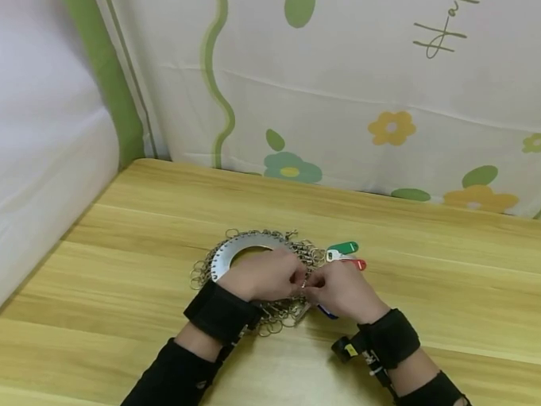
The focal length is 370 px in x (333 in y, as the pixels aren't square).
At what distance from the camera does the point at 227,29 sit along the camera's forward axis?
527mm

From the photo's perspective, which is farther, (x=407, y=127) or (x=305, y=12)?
(x=407, y=127)

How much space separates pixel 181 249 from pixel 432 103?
47.3 centimetres

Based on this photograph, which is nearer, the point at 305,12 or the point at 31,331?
the point at 305,12

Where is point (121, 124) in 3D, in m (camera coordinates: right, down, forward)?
(-0.254, -0.152, 0.680)

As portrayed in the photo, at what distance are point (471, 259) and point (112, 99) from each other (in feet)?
2.194

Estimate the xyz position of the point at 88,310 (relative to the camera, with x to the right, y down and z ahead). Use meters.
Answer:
(-0.246, 0.163, 0.557)

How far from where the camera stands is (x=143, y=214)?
68.3 centimetres

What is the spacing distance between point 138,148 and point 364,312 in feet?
1.918

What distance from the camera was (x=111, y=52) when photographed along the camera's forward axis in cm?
60.8

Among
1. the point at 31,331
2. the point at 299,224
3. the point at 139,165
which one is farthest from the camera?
the point at 139,165

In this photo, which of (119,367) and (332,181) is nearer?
(119,367)

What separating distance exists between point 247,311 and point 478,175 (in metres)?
0.482

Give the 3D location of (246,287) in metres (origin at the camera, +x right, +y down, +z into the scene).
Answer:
(-0.026, 0.107, 0.435)

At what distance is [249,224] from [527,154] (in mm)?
495

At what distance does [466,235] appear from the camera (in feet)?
2.121

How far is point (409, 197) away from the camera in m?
0.716

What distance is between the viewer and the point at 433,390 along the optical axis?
0.388 m

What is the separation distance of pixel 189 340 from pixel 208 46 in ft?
1.478

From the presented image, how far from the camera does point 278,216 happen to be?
688 mm

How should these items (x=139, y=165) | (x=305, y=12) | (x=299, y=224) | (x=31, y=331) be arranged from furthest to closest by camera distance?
(x=139, y=165)
(x=299, y=224)
(x=31, y=331)
(x=305, y=12)

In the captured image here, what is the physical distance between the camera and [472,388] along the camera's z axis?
0.459 m

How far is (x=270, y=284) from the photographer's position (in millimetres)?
451
